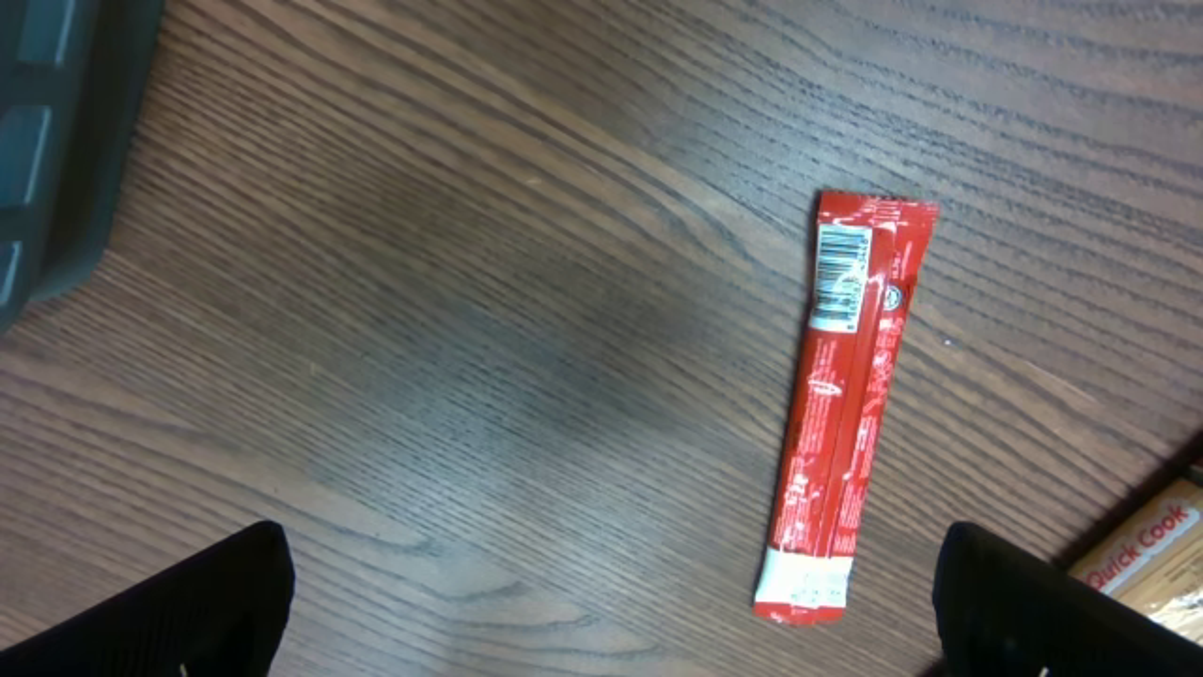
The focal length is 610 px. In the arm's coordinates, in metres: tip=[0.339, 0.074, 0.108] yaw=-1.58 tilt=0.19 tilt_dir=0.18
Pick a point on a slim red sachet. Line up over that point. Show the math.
Slim red sachet: at (874, 228)
Where the gripper would land: (614, 346)
Gap right in the picture: about 0.081 m
Gap up in the picture: about 0.041 m
Picture right, in the arm's axes = (cos(yaw), sin(yaw)) = (cos(-1.58), sin(-1.58)) = (-0.009, -1.000)
Picture up, in the arm's axes = (-sin(yaw), cos(yaw)) = (1.000, -0.009)
Move = gap right * picture right + gap up * picture up = 0.081 * (-0.009, -1.000) + 0.041 * (1.000, -0.009) = (0.040, -0.081) m
Target = tip + move = (0.339, 0.074) + (0.040, -0.081) = (0.379, -0.007) m
Length of the move = sqrt(0.040^2 + (-0.081)^2) = 0.090 m
Lined up before the move (within 0.02 m)? 0.090 >= 0.02, so no
